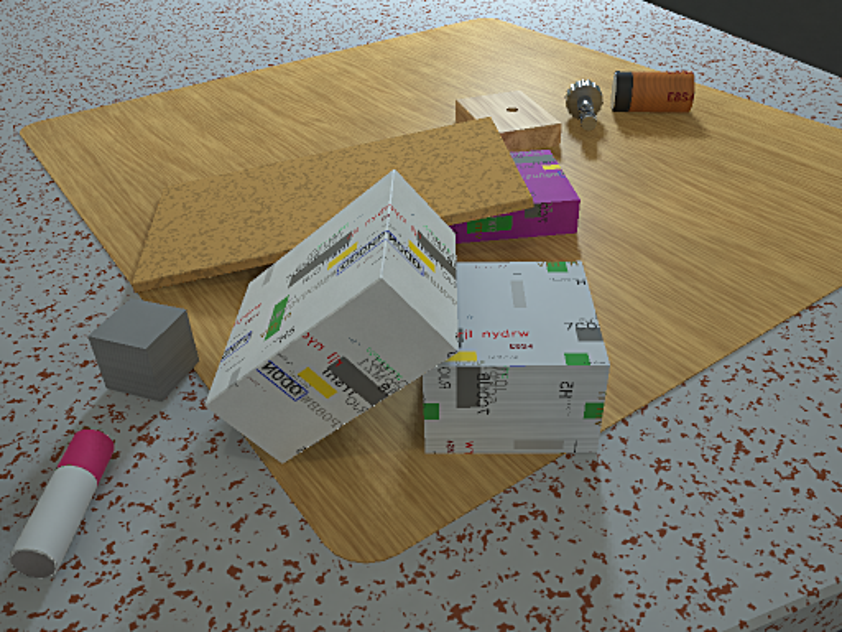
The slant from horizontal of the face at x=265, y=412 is 90 deg.
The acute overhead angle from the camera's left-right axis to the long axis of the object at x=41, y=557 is 89 deg.
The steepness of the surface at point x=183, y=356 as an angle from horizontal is 90 deg.
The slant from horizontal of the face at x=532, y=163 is 0 deg.
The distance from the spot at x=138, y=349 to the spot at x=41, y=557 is 8.1 cm.
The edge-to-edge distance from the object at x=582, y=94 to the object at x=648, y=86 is 0.8 cm.
